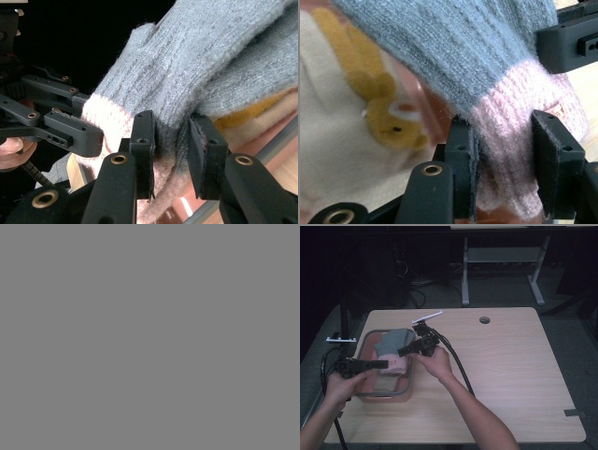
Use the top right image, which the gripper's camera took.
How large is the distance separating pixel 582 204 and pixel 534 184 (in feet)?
0.09

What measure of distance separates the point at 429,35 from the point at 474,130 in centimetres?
3.8

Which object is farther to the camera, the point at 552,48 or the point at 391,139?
the point at 391,139

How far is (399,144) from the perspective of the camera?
6.95 inches

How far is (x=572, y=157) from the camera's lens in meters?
0.07

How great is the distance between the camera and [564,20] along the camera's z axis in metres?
0.14

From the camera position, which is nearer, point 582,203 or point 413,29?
point 582,203

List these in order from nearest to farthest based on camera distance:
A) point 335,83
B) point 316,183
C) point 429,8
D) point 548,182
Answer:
point 548,182 < point 429,8 < point 316,183 < point 335,83

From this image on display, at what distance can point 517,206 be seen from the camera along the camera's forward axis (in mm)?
93

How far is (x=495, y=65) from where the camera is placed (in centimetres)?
9.5

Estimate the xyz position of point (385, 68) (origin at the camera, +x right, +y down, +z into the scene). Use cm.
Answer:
(-5.3, -3.7, 22.4)

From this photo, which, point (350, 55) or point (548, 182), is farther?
point (350, 55)

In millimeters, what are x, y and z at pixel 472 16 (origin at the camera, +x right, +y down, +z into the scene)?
(11, -44, 113)

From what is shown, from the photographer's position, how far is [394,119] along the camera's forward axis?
174 mm

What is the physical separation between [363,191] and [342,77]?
0.276 feet

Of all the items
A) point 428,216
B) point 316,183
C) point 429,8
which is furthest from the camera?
point 316,183

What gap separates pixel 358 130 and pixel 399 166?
3.7 cm

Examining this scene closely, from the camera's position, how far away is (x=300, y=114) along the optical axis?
0.597 feet

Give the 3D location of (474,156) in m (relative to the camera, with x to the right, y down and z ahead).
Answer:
(0.009, 0.015, 0.083)

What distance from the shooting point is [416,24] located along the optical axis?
9.9 centimetres

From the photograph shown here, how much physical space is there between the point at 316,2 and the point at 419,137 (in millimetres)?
160

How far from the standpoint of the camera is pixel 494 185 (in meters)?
0.09

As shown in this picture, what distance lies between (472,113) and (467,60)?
2.0 centimetres
